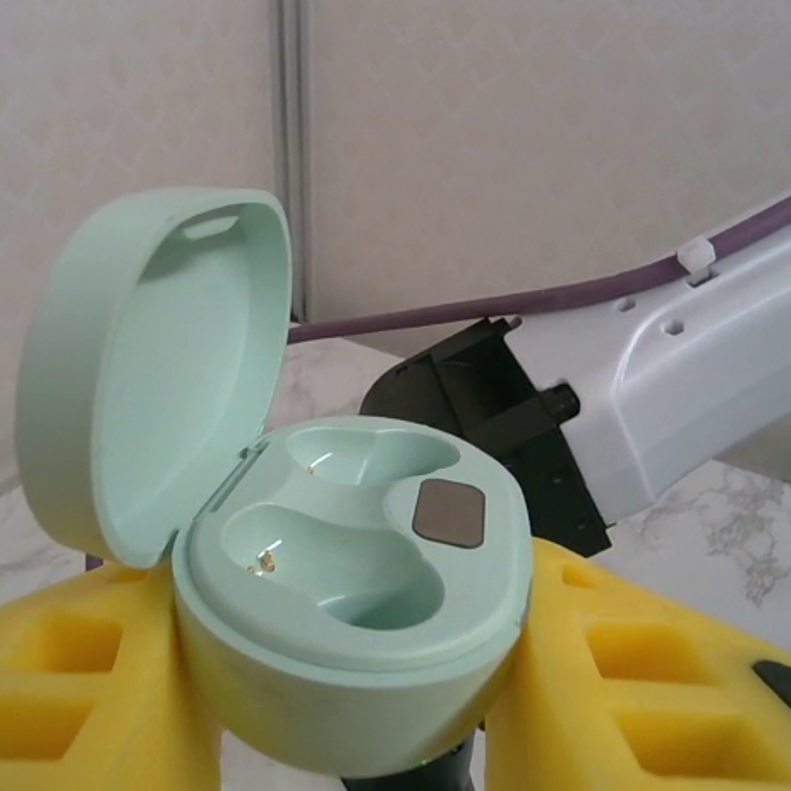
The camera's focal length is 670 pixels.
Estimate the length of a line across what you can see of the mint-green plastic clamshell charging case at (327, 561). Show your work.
Real size ≈ 6.1 cm
Opposite edges: (64, 250), (470, 729)
Size in the image = √((470 − 64)² + (729 − 250)²) = 628 px
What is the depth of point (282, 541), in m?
0.080
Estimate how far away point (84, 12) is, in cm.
57.4
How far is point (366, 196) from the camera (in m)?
0.856
